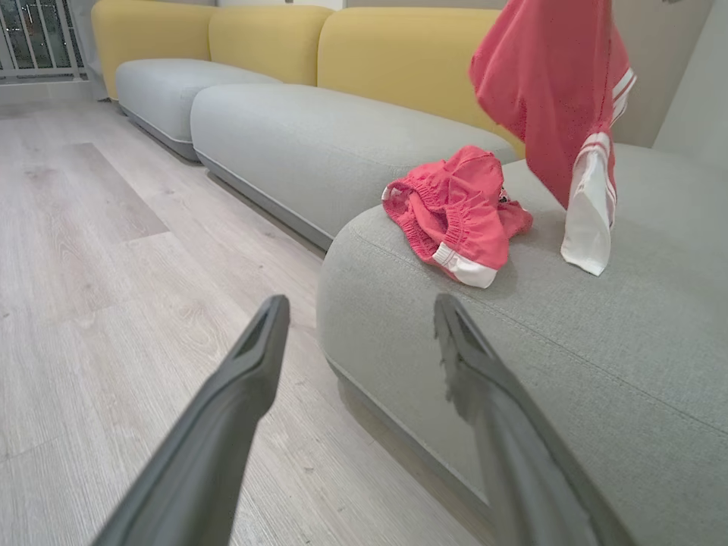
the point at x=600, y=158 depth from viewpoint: 37.1 centimeters
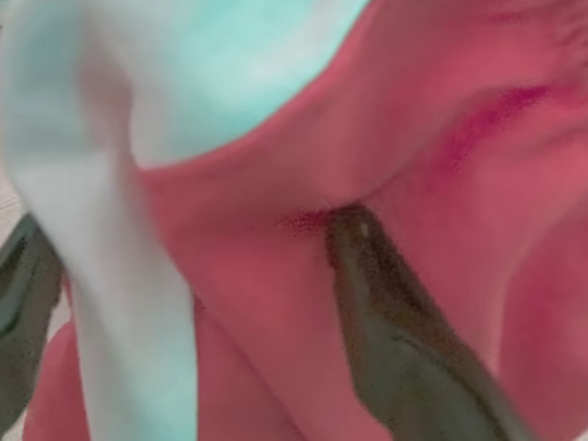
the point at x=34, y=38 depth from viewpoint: 9.8 centimeters
